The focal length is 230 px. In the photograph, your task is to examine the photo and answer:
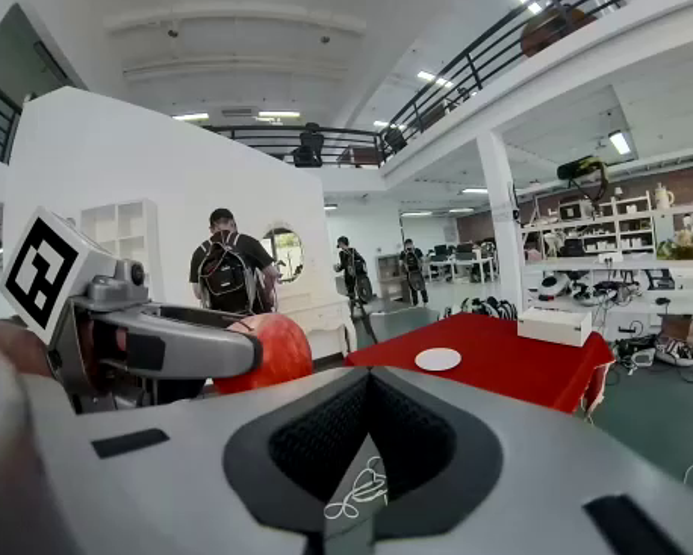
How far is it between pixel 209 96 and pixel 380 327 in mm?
7217

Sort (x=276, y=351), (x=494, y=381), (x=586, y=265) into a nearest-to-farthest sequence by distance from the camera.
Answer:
(x=276, y=351) → (x=494, y=381) → (x=586, y=265)

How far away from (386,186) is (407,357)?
413.5cm

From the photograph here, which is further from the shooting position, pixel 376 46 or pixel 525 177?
pixel 525 177

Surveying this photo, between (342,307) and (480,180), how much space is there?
16.501 ft

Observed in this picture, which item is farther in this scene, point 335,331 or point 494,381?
point 335,331

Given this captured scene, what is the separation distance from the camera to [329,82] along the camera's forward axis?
4852 millimetres

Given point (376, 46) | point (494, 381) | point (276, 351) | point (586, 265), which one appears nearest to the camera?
point (276, 351)

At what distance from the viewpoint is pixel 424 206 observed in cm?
569.6

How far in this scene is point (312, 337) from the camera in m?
2.40

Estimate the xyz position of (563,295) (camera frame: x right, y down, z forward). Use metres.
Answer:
(2.403, 0.255, 1.898)

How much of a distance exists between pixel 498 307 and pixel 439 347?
1905 mm

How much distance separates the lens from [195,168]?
1760mm

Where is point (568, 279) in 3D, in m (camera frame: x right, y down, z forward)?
(2.535, 0.069, 1.930)

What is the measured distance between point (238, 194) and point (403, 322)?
2.95m

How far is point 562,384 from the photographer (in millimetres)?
407

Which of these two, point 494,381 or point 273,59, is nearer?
point 494,381

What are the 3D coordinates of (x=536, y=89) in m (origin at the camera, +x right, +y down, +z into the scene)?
(1.805, -1.820, 1.333)

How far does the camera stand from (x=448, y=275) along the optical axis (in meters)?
6.23

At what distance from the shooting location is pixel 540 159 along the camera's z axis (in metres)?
3.31

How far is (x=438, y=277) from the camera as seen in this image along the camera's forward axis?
6214 mm

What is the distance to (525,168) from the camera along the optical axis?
144.19 inches

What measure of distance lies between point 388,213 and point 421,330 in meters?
4.89
